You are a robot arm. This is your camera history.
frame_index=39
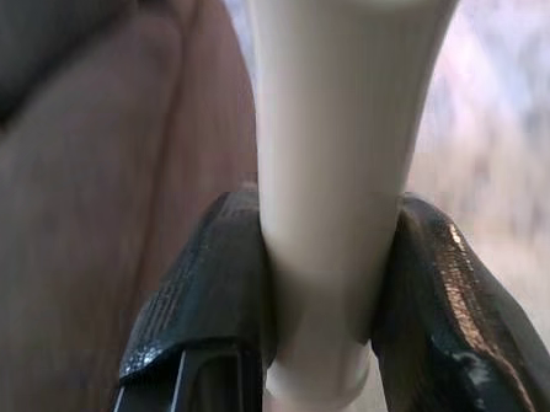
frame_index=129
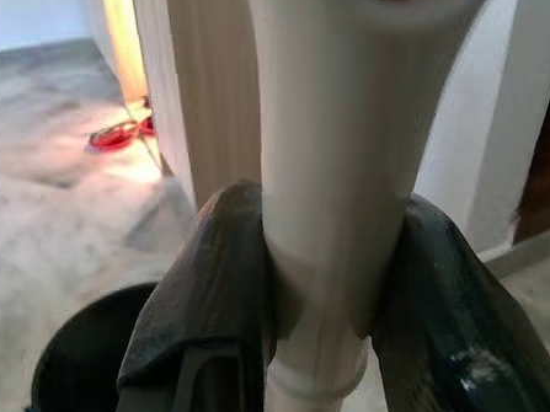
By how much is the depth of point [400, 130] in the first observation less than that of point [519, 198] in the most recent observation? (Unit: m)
0.971m
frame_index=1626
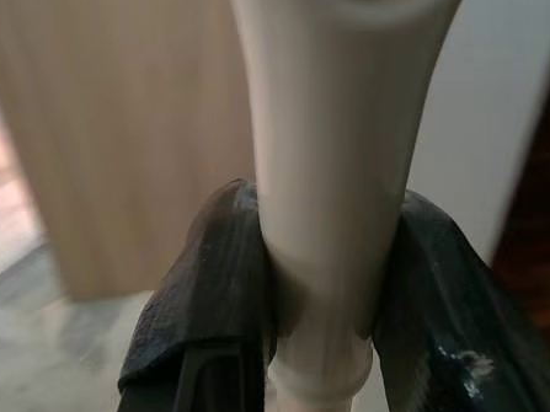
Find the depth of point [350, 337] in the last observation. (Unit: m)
Around 0.088m
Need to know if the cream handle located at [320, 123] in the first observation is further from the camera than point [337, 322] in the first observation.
No
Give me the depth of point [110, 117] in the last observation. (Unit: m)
Around 0.826m
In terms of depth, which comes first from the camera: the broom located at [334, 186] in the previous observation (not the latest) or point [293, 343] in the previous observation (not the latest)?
The broom located at [334, 186] in the previous observation (not the latest)
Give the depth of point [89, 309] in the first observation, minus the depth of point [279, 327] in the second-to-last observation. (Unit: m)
0.288m
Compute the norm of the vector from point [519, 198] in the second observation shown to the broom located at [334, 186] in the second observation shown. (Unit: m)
Around 1.094m
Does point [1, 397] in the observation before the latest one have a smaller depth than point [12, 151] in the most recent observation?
No
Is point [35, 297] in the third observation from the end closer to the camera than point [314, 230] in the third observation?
No
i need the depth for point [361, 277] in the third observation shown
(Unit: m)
Around 0.077m
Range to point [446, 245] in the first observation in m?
Around 0.069m
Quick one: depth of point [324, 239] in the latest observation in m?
Around 0.069m
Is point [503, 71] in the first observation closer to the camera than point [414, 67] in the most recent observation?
No
